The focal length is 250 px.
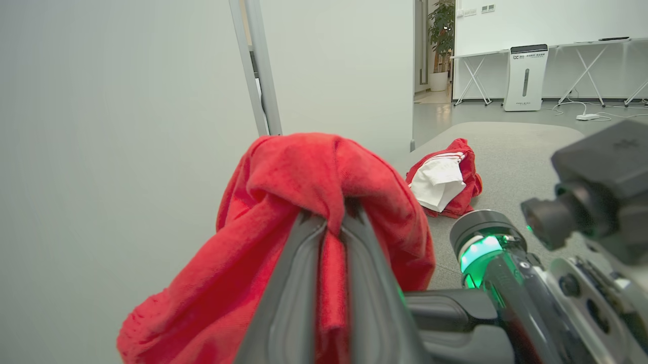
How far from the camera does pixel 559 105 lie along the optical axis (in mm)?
2814

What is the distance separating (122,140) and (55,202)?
0.159 metres

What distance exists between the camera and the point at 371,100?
42.75 inches

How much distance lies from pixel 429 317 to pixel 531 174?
698 millimetres

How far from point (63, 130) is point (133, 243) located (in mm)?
259

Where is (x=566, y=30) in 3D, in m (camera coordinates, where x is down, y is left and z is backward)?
(-1.595, -2.666, -2.541)

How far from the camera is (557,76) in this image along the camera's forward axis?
276.1cm

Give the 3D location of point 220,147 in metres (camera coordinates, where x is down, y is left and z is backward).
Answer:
(-0.071, 0.270, -0.642)

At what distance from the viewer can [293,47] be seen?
0.747m

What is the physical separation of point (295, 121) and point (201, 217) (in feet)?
1.316

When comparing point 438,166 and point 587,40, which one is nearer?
point 438,166

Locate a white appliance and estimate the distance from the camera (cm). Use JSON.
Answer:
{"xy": [526, 76], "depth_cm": 266.4}

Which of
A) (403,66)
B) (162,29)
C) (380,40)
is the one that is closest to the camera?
(162,29)

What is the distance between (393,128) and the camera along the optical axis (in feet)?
4.172

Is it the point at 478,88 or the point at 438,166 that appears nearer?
the point at 438,166

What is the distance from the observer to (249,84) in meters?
0.674

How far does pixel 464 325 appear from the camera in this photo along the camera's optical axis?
0.314ft

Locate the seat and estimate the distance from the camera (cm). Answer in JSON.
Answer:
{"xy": [516, 152], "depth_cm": 73.5}

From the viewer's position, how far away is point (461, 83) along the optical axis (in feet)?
11.787
